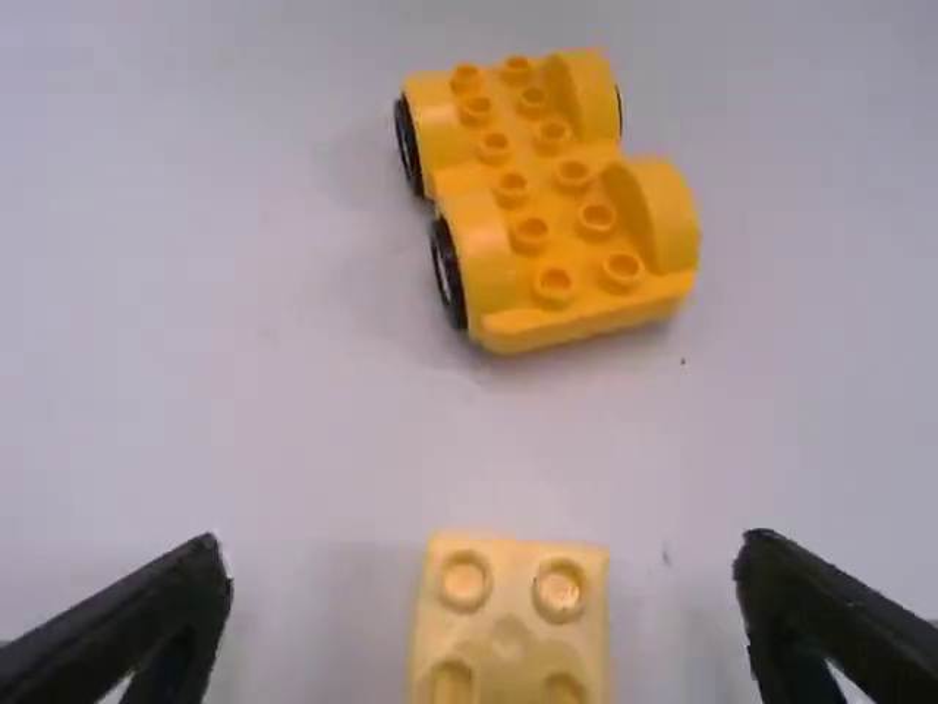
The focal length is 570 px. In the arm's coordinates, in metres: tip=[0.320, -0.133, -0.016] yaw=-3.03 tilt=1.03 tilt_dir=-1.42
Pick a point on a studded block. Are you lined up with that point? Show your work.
Studded block: pixel (506, 632)
Spot straight below the gripper: (484, 567)
Gap right in the picture ≈ 0.004 m
Gap up in the picture ≈ -0.010 m
Picture right, in the arm's axes = (cos(yaw), sin(yaw)) = (cos(-3.03), sin(-3.03)) = (-0.994, -0.111)
Picture up, in the arm's axes = (-sin(yaw), cos(yaw)) = (0.111, -0.994)
Move = gap right × picture right + gap up × picture up = 0.004 × (-0.994, -0.111) + (-0.010) × (0.111, -0.994) = (-0.005, 0.009) m
Goal = tip + move = (0.320, -0.133) + (-0.005, 0.009) = (0.315, -0.124) m
Distance to move = √((-0.005)² + 0.009²) = 0.010 m
Lined up (within 0.02 m)? 0.010 < 0.02, so yes
